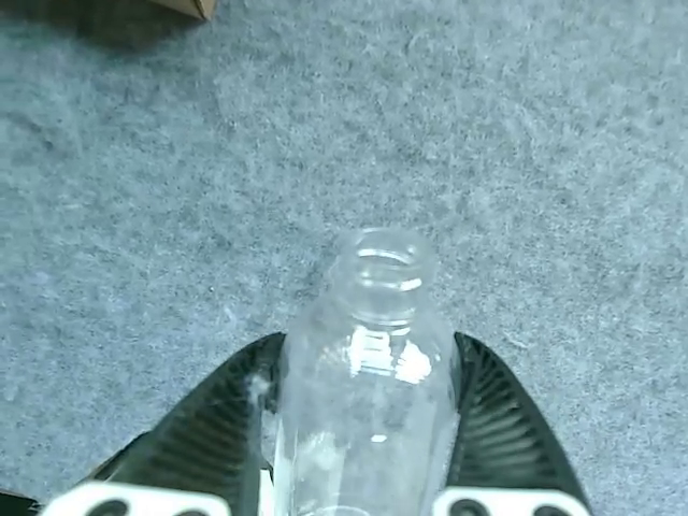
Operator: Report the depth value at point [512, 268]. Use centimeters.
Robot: 24.8 centimeters
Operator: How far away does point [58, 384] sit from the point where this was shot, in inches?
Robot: 9.1 inches
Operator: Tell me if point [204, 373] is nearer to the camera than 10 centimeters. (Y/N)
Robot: N
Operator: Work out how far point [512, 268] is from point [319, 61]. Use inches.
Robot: 5.4 inches
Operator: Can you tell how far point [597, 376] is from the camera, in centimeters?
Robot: 26.5 centimeters
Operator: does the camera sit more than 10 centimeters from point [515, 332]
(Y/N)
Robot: Y
